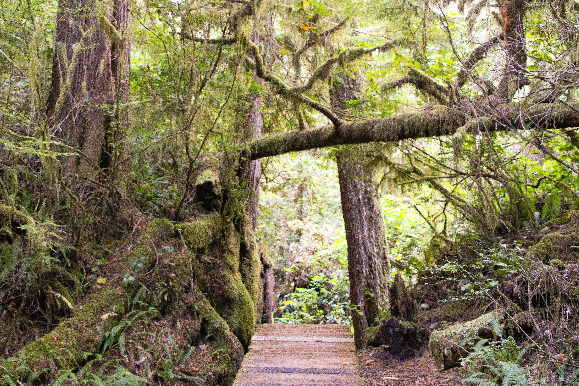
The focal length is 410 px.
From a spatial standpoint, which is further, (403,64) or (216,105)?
(403,64)

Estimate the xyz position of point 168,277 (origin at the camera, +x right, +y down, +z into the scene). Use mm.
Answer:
(-1543, 1079, 5215)

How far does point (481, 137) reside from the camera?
5.97m

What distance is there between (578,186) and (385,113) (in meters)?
3.62

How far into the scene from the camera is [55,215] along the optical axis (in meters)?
5.37

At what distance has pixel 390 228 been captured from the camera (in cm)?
1371

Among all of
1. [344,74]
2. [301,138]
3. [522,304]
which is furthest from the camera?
[344,74]

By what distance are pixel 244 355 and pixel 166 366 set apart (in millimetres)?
1533

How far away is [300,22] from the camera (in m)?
7.56

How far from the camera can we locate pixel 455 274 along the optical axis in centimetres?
655

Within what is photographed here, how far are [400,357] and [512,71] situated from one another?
153 inches

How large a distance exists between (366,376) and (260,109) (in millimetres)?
5693

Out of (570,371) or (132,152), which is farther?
(132,152)

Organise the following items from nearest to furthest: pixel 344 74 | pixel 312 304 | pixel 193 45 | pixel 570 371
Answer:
pixel 570 371 → pixel 193 45 → pixel 344 74 → pixel 312 304

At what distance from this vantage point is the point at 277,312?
11711 mm

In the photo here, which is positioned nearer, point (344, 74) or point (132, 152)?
point (132, 152)

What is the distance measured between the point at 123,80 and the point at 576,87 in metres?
6.26

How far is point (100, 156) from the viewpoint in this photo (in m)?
6.26

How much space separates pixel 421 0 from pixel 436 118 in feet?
7.36

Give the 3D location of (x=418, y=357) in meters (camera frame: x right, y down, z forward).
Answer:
(1.73, 2.20, 5.45)

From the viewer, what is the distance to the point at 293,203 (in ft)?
51.4

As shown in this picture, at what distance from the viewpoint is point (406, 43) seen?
701cm

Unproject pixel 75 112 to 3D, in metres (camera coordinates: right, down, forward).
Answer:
(-3.30, -1.24, 6.30)
